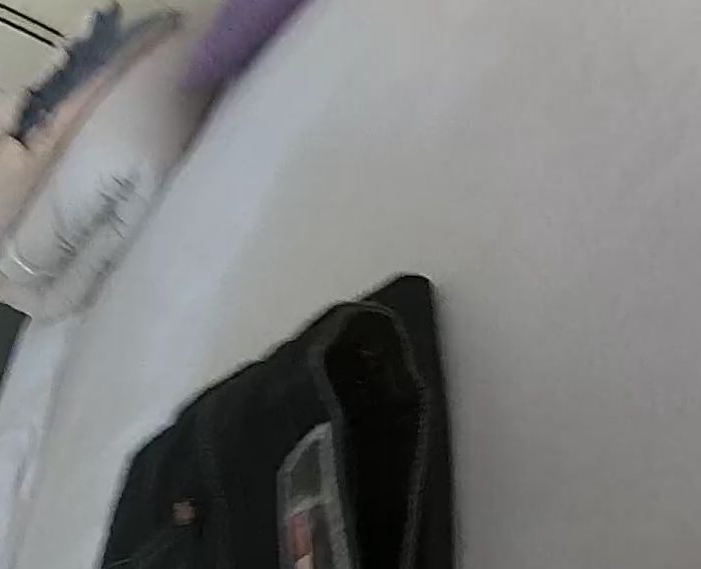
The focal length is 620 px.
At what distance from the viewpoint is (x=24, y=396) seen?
162.7 centimetres

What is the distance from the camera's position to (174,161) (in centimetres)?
124.6

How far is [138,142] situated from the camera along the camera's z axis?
1.22 metres

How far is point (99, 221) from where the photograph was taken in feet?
4.28

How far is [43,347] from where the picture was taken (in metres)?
1.71

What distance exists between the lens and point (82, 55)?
1.38 metres

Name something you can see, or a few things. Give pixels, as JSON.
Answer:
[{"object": "waistband label", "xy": [326, 568]}]

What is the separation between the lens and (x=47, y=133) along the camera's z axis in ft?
4.13
